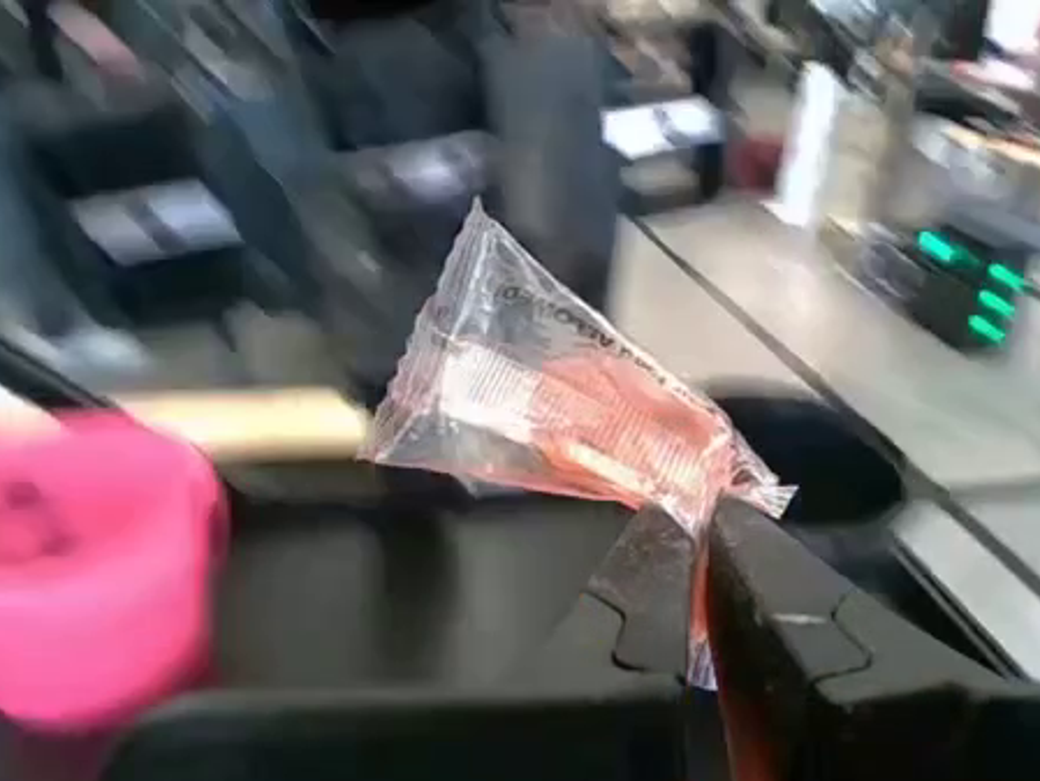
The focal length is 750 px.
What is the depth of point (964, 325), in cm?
328.3
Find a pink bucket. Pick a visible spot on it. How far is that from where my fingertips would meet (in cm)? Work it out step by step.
Where the fingertips would meet: at (685, 538), depth ~ 10.9 cm
Pink bucket: at (47, 531), depth ~ 45.9 cm
Forward = object depth - fingertip depth = 45.9 - 10.9 = 35.0 cm
Right of the fingertips ~ -35.9 cm
Down from the fingertips ~ 5.7 cm
Total distance = sqrt(forward**2 + right**2 + down**2) = sqrt(35.0**2 + (-35.9)**2 + 5.7**2) = 50.5 cm
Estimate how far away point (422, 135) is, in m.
0.216
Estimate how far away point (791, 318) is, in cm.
342.0
